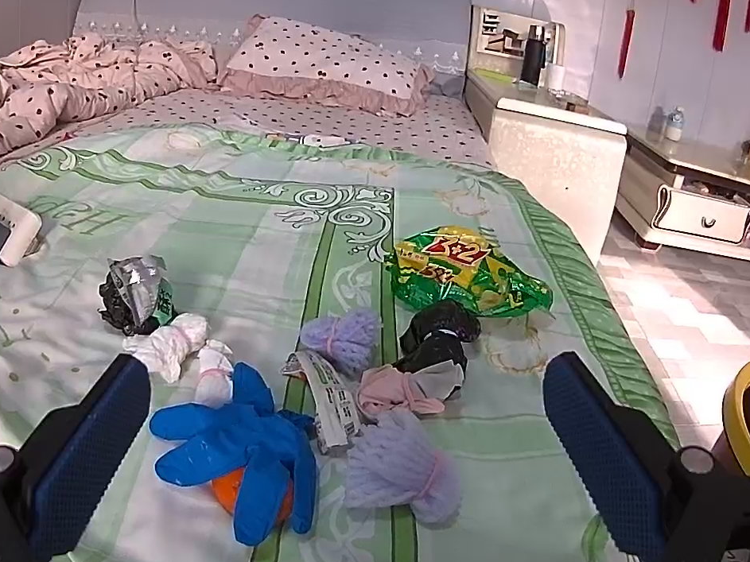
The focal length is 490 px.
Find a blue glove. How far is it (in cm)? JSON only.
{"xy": [259, 438], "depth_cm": 29.4}
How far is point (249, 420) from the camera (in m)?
0.309
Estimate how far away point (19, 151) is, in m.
1.003
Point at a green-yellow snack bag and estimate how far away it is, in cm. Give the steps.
Position in the image: (449, 262)
Edge pixels: (387, 263), (533, 277)
Apparent size = √((533 − 387)² + (277 − 263)²) = 147 px
Actual size ≈ 16.0 cm
Depth = focal length × actual size / apparent size = 490 × 16.0 / 147 = 53.3 cm
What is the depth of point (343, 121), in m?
1.594
